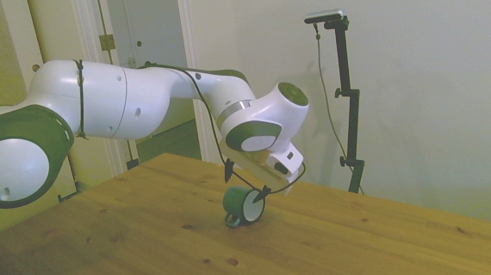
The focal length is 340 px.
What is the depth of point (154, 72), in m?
0.535
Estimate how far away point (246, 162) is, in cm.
79.5
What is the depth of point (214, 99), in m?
0.671
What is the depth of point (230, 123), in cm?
62.2
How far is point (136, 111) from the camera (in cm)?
47.2
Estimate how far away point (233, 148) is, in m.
0.639
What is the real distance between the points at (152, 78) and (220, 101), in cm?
18.2
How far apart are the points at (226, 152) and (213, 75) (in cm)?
22.6
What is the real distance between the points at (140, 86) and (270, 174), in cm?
40.8
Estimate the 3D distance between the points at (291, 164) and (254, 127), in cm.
16.5
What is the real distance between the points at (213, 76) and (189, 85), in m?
0.060
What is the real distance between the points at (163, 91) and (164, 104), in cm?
2.0
